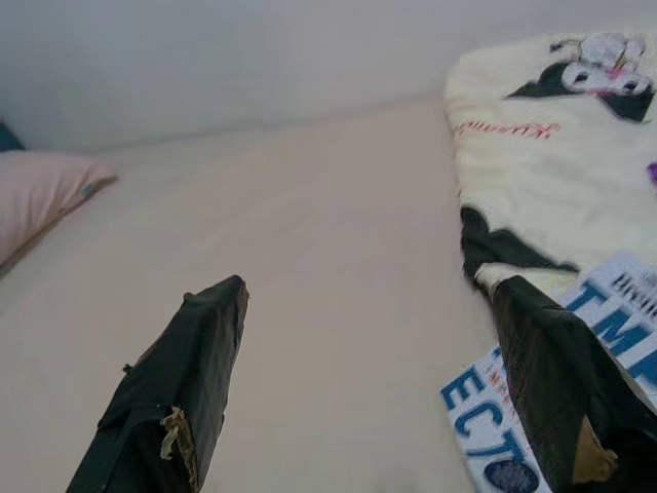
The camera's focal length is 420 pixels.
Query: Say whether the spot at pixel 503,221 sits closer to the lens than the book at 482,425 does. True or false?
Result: False
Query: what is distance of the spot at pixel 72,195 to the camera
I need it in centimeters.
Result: 93.6 cm
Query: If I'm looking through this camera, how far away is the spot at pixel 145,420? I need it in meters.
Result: 0.061 m
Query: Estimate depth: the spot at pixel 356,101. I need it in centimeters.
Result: 95.3 cm
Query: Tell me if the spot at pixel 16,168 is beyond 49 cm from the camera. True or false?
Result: True
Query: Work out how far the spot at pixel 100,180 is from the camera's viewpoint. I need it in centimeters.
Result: 98.3 cm
